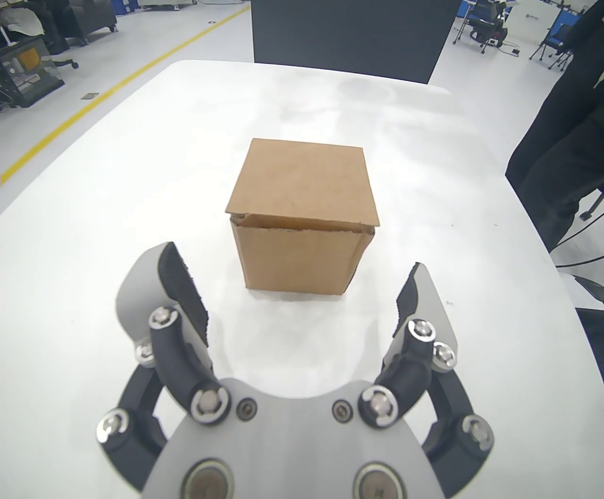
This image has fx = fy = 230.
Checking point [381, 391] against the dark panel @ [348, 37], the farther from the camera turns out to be the dark panel @ [348, 37].
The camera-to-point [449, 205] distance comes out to 10.0 inches.
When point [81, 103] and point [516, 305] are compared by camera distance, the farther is point [81, 103].
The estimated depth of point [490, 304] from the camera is 7.2 inches.
